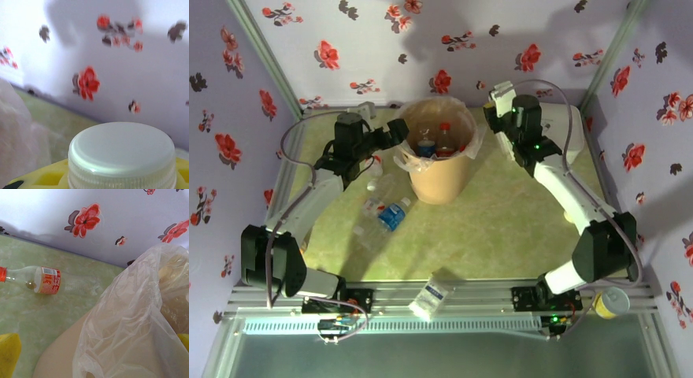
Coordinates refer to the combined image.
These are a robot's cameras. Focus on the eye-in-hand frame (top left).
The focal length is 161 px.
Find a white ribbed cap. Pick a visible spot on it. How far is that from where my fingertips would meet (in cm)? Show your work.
Where the fingertips would meet: at (121, 161), depth ≈ 9.3 cm
White ribbed cap: at (122, 158), depth ≈ 6.4 cm
Ahead = object depth - fingertip depth = 6.4 - 9.3 = -2.9 cm
Right of the fingertips ≈ 0.0 cm
Down from the fingertips ≈ -1.3 cm
Straight-line distance = sqrt(ahead^2 + right^2 + down^2) = sqrt((-2.9)^2 + 0.0^2 + (-1.3)^2) = 3.2 cm
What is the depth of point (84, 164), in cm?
6.2
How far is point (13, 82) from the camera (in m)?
0.57
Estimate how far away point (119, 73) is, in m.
0.43
